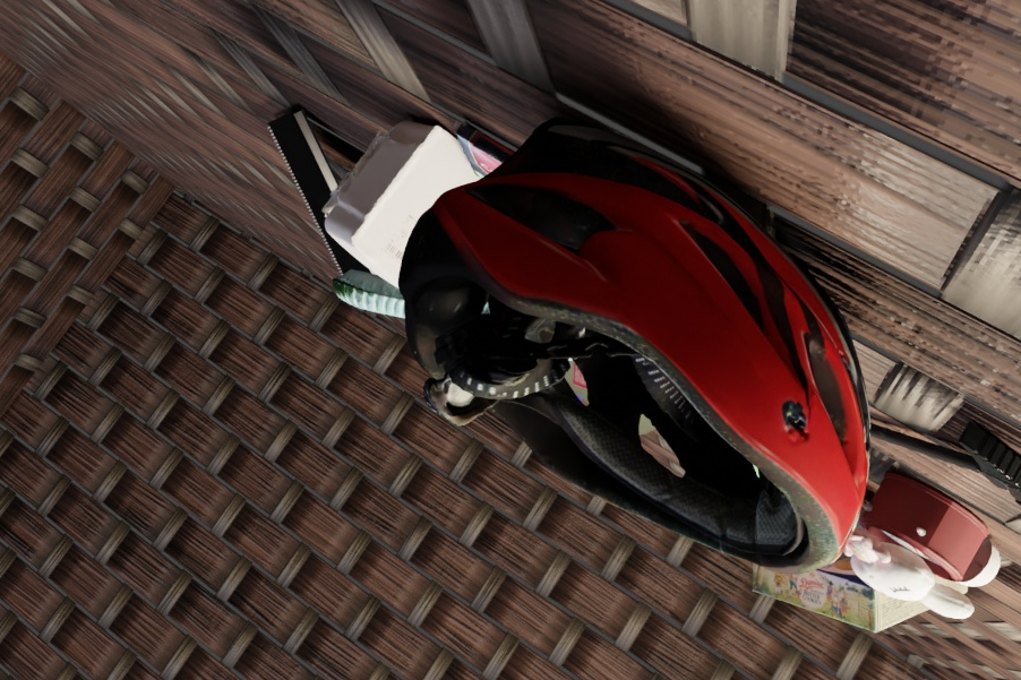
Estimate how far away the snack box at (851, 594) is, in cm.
98.3
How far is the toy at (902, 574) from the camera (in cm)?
83.6
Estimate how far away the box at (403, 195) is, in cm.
77.3
